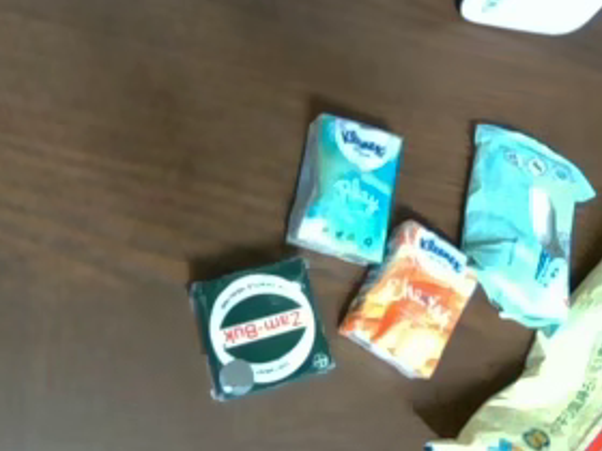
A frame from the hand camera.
Prompt: Suppose the picture is mirrored top-to-bottom. Is the pale green packet at (529, 185) then to the right or left of the blue tissue pack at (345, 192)?
Response: right

Prompt: To widen the gap between the blue tissue pack and the pale green packet at (529, 185) by moving only the pale green packet at (529, 185), should it be shoved left or right in the image?
Response: right

